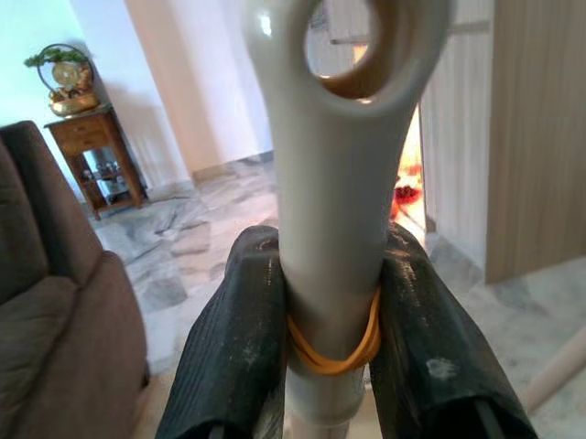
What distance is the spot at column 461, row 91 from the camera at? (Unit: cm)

105.5 centimetres

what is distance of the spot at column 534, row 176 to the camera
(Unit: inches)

40.5 inches

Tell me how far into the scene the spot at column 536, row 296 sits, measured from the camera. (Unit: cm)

109.4 centimetres

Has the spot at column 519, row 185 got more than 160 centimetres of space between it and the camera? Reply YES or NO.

NO

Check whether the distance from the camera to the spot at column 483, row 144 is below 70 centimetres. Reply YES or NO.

NO

